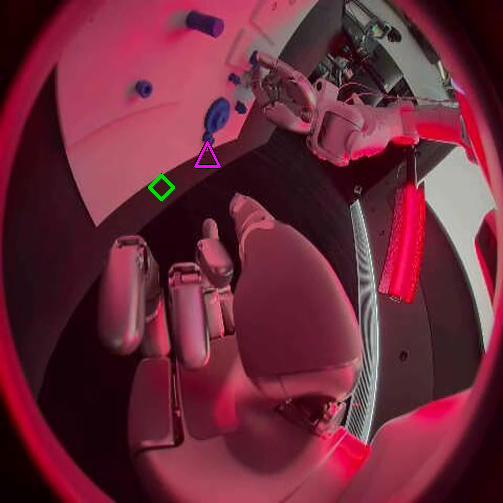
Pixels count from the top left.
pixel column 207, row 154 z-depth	12.6 inches
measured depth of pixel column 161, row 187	9.5 inches
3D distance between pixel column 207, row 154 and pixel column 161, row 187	5.7 inches
